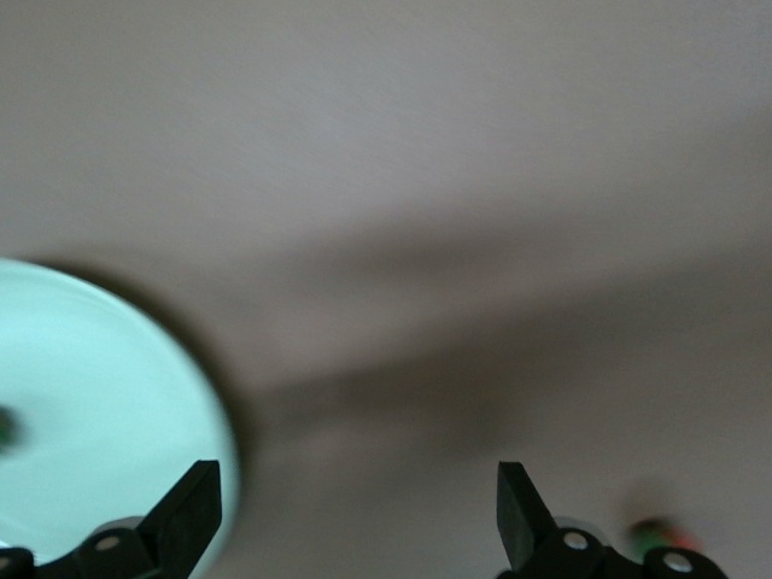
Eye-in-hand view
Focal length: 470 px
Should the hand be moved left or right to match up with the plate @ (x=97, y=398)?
Left!
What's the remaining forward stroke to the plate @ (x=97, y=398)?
Around 0.079 metres to go.
